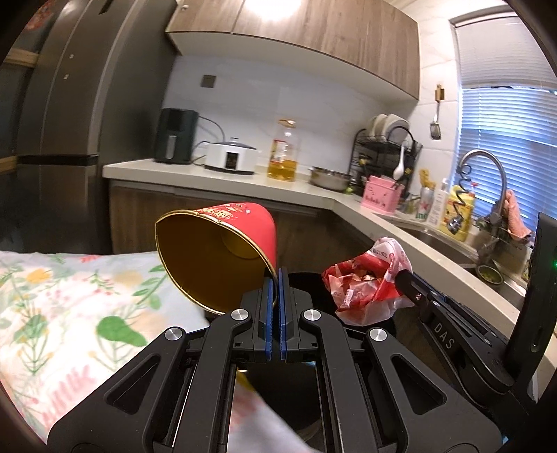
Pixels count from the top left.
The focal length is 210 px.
Operator: What's the distance between the surface at column 102, row 193 and the surface at column 436, row 98 (mm)?
Robot: About 1757 mm
Operator: I want to know how far the surface at column 300, row 348 is from the camera. I need it in mm.
Robot: About 67 mm
Operator: I need the actual distance from the surface at column 337, row 197 to the surface at column 300, row 348, not the on-screen one. I need it in mm.
Robot: About 912 mm
Operator: Estimate the camera's range to the surface at column 410, row 117. I need it in mm.
Robot: About 1052 mm
